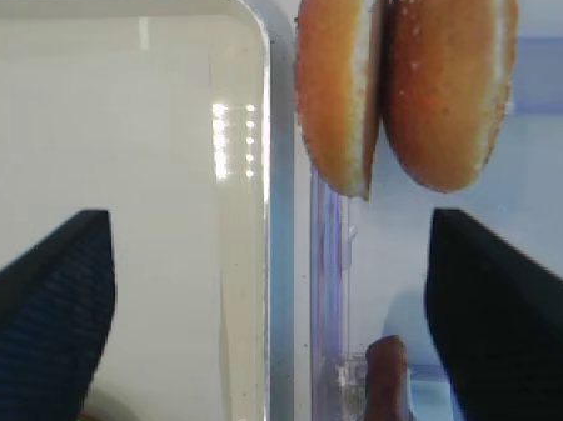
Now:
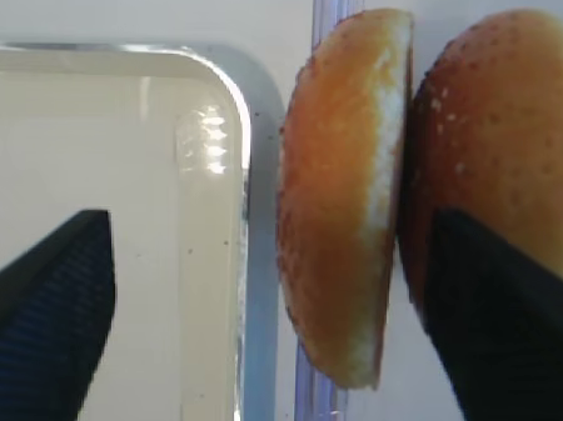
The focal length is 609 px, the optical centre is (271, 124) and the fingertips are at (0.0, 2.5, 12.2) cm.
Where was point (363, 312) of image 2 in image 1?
[353, 116]
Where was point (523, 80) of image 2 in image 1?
out of view
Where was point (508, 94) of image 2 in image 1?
out of view
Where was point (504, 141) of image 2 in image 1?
[444, 6]
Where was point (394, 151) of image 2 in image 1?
[371, 12]
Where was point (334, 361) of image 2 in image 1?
[335, 161]
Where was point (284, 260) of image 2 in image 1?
[300, 101]
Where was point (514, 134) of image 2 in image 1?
[450, 0]
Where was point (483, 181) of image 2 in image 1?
[431, 34]
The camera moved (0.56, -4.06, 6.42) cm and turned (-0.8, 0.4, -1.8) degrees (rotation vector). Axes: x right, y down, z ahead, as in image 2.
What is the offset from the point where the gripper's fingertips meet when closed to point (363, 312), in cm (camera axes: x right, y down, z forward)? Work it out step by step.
Match in image 1: (353, 116)
Lens distortion: small
Without the rotation = (353, 116) rotated by (0.8, -0.4, 1.8) degrees = (349, 110)
Disparity in y = 110 − 312 = -202 px
Pixels from centre = 110 − 124 = -14 px
Depth = (focal length × move down − pixels from centre × move ahead) / disparity = (609 × (-4.06) − (-14) × 6.42) / (-202) = (-2472.54 − (-89.88)) / (-202) = -2382.66 / (-202) = 11.8 cm
Right of the camera = (x − centre x) × depth / focal length = (363 − 271) × 11.8 / 609 = 1.8 cm
Down from the camera = (y − centre y) × depth / focal length = (312 − 124) × 11.8 / 609 = 3.6 cm
Offset = (right, down, depth) − fingertips = (1.8, 3.6, 11.8) − (0.0, 2.5, 12.2) = (1.8, 1.1, -0.4) cm
Between the fingers? yes
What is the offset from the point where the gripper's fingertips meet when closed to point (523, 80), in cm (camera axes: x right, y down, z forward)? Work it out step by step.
Match in image 1: out of view, so can't triangulate
Depth ≈ 12.8 cm
Right of the camera = (x − centre x) × depth / focal length = (523 − 271) × 12.8 / 609 = 5.3 cm
Down from the camera = (y − centre y) × depth / focal length = (80 − 124) × 12.8 / 609 = -0.9 cm
Offset = (right, down, depth) − fingertips = (5.3, -0.9, 12.8) − (0.0, 2.5, 12.2) = (5.3, -3.4, 0.6) cm
Between the fingers? no
